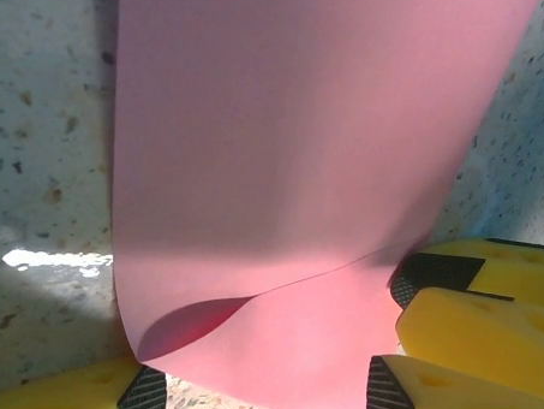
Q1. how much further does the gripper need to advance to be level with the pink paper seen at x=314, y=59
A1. About 16 millimetres along the axis.

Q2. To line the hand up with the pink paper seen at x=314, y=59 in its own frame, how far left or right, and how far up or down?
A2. The gripper should go 8 millimetres right and 58 millimetres up.

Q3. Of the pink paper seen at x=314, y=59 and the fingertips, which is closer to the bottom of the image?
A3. The fingertips are closer to the bottom edge than the pink paper seen at x=314, y=59.

